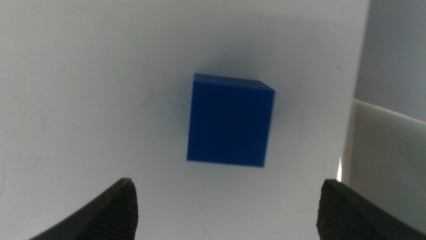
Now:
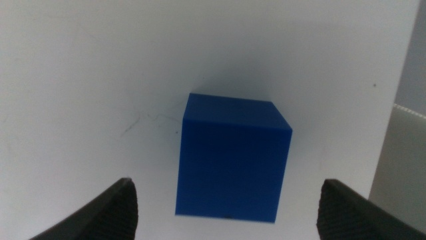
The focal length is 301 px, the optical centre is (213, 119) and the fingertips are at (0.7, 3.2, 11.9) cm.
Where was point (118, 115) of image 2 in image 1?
[135, 91]
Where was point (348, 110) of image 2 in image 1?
[320, 87]
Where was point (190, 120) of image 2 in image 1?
[199, 83]
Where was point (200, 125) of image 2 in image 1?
[207, 87]
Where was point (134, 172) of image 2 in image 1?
[149, 140]
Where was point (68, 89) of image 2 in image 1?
[95, 69]
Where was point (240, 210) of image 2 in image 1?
[237, 155]
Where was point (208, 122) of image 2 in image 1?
[213, 85]
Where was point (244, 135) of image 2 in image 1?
[240, 95]
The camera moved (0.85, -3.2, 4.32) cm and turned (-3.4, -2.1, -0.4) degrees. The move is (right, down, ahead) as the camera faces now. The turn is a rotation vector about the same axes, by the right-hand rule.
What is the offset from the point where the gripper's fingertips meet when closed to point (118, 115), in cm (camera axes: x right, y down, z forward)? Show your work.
Match in image 1: (135, 91)
Lens distortion: small
Corrected for the turn = (135, 91) rotated by (3.4, 2.1, 0.4) degrees = (146, 73)
Shift in y = 73 - 115 = -42 px
Pixels from centre = 73 - 119 = -46 px
Depth = (focal length * move down - pixels from centre * move ahead) / shift = (301 * (-3.2) - (-46) * 4.32) / (-42) = (-963.2 - (-198.72)) / (-42) = -764.48 / (-42) = 18.2 cm
Right of the camera = (x - centre x) * depth / focal length = (118 - 213) * 18.2 / 301 = -5.7 cm
Down from the camera = (y - centre y) * depth / focal length = (115 - 119) * 18.2 / 301 = -0.2 cm
From the fingertips = (right, down, depth) - fingertips = (-5.7, -0.2, 18.2) - (0.7, 3.2, 11.9) = (-6.4, -3.4, 6.3) cm
Between the fingers? no
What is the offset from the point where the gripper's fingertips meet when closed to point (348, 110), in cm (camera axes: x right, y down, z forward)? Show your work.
Match in image 1: (320, 87)
Lens distortion: small
Corrected for the turn = (320, 87) rotated by (3.4, 2.1, 0.4) degrees = (334, 69)
Shift in y = 69 - 110 = -41 px
Pixels from centre = 69 - 119 = -50 px
Depth = (focal length * move down - pixels from centre * move ahead) / shift = (301 * (-3.2) - (-50) * 4.32) / (-41) = (-963.2 - (-216)) / (-41) = -747.2 / (-41) = 18.2 cm
Right of the camera = (x - centre x) * depth / focal length = (348 - 213) * 18.2 / 301 = 8.2 cm
Down from the camera = (y - centre y) * depth / focal length = (110 - 119) * 18.2 / 301 = -0.5 cm
From the fingertips = (right, down, depth) - fingertips = (8.2, -0.5, 18.2) - (0.7, 3.2, 11.9) = (7.5, -3.7, 6.3) cm
Between the fingers? no
